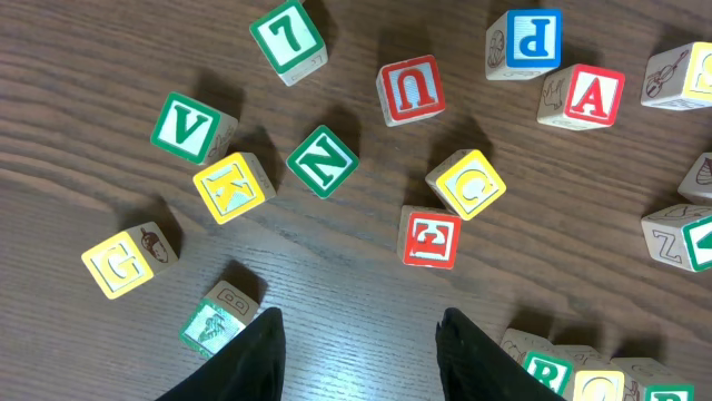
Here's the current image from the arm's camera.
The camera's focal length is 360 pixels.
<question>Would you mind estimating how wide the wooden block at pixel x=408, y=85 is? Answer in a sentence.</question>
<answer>For the wooden block at pixel x=408, y=85, the width is 3.4 cm.</answer>
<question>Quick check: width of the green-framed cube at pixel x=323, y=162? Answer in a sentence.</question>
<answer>The width across the green-framed cube at pixel x=323, y=162 works out to 2.9 cm.</answer>
